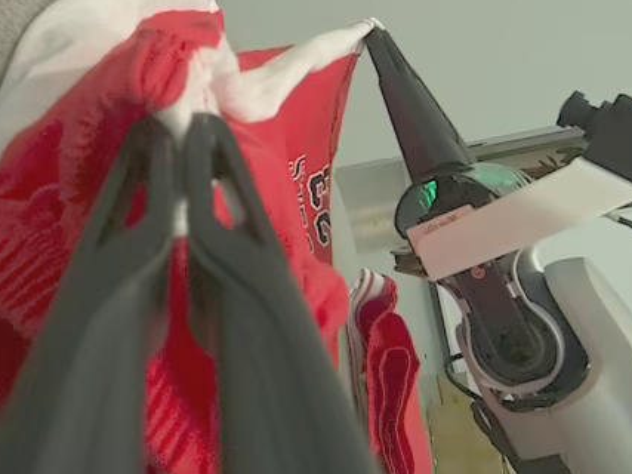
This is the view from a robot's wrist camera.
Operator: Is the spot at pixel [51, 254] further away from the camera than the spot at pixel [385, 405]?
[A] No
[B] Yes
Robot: [A]
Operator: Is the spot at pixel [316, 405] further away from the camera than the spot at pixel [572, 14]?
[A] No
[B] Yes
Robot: [A]
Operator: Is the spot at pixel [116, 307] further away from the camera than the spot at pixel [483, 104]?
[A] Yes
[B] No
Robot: [B]
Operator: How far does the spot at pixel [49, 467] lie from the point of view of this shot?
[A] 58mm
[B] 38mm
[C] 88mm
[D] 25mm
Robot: [A]
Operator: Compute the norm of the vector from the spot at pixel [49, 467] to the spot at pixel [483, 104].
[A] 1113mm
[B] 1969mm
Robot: [A]
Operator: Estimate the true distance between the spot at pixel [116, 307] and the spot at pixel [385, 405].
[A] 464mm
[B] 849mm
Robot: [A]
